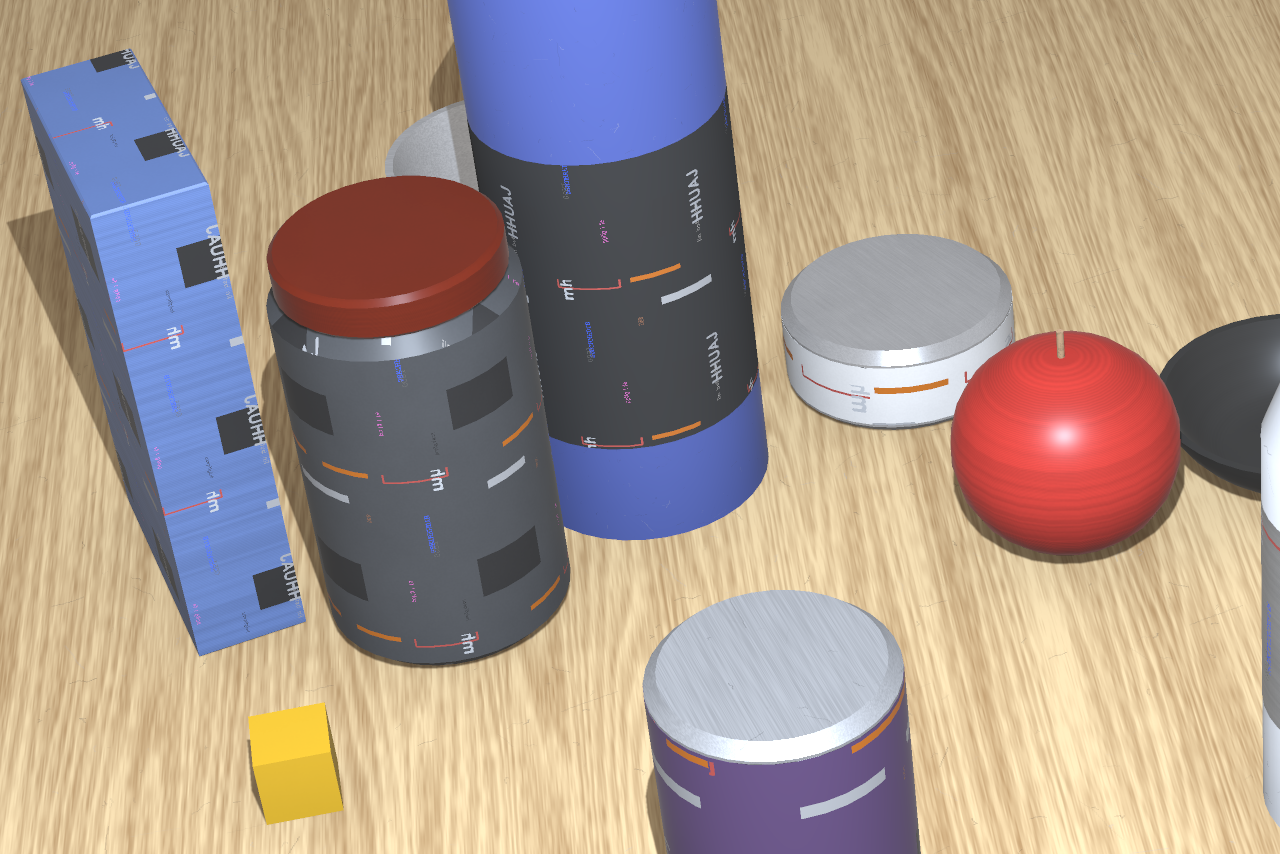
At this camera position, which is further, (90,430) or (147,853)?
(90,430)

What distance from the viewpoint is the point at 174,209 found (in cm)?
104.4

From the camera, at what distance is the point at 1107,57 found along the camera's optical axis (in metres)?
1.399

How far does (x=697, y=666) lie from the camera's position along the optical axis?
93.2 cm

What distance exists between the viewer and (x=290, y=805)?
1061 millimetres

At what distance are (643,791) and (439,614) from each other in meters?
0.097

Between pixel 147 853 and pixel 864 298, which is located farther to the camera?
pixel 864 298

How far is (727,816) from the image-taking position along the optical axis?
91.8cm

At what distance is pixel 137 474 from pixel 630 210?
0.204 metres

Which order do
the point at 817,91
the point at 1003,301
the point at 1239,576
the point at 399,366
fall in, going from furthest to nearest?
1. the point at 817,91
2. the point at 1003,301
3. the point at 1239,576
4. the point at 399,366

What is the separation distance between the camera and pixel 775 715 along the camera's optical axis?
91.1 centimetres

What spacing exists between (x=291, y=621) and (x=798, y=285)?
22.9cm

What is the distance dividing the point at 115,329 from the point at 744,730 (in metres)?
0.279

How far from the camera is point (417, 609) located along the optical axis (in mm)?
1099

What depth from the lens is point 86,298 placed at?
1.130 meters

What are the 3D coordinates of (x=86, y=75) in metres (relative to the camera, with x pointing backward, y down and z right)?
(-1.110, -0.118, -0.186)

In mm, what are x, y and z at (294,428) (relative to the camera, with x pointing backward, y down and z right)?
(-1087, 0, -114)

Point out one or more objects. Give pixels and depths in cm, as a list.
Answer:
- box [166, 347]: 106.9 cm
- jar [418, 418]: 105.4 cm
